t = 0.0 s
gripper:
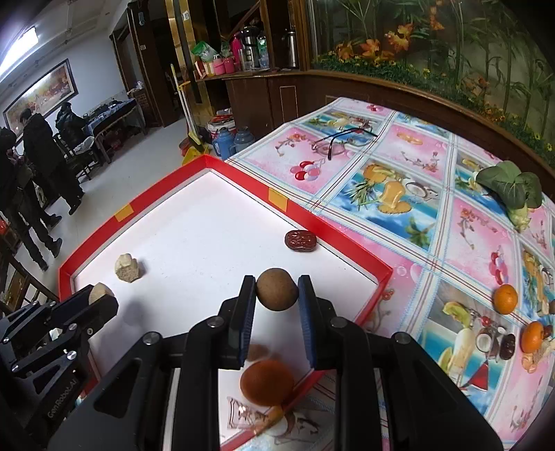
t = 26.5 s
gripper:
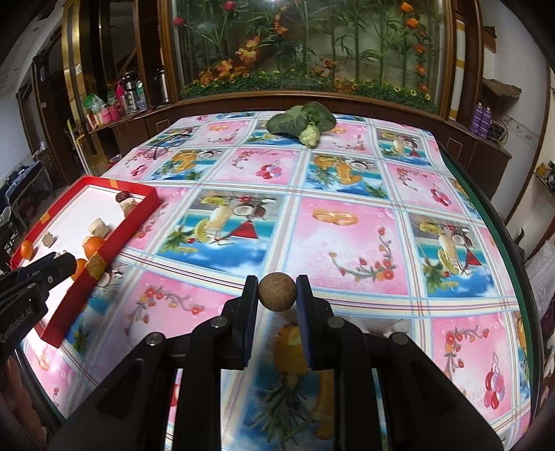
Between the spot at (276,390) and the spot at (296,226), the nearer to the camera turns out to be the spot at (276,390).
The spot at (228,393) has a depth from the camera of 4.6 inches.
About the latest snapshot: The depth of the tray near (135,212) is 9.3 inches.
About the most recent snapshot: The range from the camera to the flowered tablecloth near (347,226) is 9.3 inches.
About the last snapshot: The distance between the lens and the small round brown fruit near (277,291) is 4.0 inches.
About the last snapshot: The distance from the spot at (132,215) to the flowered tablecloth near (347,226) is 10.5 inches.
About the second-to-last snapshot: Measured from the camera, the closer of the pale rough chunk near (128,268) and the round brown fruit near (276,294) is the round brown fruit.
